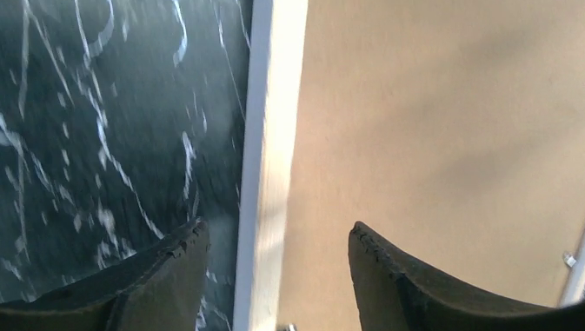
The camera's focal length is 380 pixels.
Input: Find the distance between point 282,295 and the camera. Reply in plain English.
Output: The z-distance from the camera to point 282,295 is 19.6 cm.
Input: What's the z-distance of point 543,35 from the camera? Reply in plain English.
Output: The distance between the lens and point 543,35 is 22.9 cm.
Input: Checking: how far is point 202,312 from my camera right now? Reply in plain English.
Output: The estimated depth of point 202,312 from the camera is 18.8 cm.
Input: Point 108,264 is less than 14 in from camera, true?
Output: yes
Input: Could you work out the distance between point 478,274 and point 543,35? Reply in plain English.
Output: As the crow flies, point 478,274 to point 543,35 is 16.4 cm.
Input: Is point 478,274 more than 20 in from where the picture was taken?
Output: no
